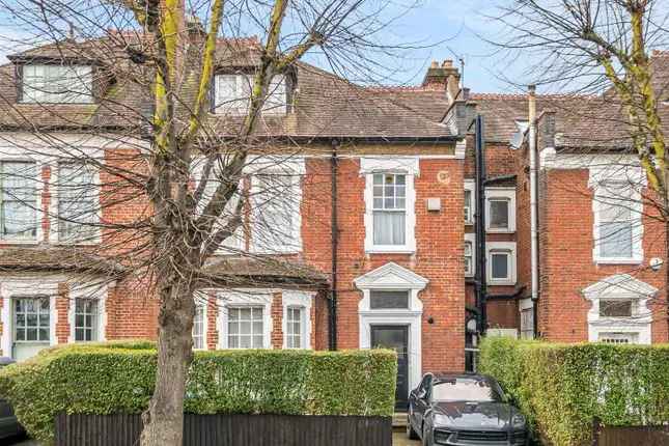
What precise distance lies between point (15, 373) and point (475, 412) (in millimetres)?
7900

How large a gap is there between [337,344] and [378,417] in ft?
20.8

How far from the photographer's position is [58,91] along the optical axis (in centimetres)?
776

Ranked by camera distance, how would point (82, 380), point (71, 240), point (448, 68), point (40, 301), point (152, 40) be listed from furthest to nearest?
point (448, 68) > point (40, 301) > point (82, 380) > point (71, 240) > point (152, 40)

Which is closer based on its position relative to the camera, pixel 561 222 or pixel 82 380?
pixel 82 380

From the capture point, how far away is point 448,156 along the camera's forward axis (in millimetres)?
18719

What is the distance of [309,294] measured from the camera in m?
17.9

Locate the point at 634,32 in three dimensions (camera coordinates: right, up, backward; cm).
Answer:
(395, 251, -992)

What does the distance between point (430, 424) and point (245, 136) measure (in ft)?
24.2

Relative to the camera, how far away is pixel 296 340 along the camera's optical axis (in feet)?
59.4

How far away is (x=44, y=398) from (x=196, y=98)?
20.2 ft

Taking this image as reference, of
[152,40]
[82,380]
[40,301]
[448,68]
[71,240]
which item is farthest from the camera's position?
[448,68]

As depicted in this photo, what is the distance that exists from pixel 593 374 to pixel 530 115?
9.69 metres

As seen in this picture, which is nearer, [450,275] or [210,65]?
[210,65]

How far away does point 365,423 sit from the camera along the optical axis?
12.1 metres

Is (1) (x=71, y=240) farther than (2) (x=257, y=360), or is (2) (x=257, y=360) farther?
(2) (x=257, y=360)

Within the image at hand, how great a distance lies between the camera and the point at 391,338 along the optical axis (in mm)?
18734

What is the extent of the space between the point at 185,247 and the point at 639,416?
8.31 m

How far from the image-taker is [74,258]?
27.7 ft

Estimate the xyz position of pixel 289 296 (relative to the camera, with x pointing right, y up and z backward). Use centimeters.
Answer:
(-104, -171, -1759)

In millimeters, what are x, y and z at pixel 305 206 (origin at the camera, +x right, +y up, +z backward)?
(-661, 366, -17125)

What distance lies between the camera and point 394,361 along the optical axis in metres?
12.3

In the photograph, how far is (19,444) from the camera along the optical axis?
1447 cm
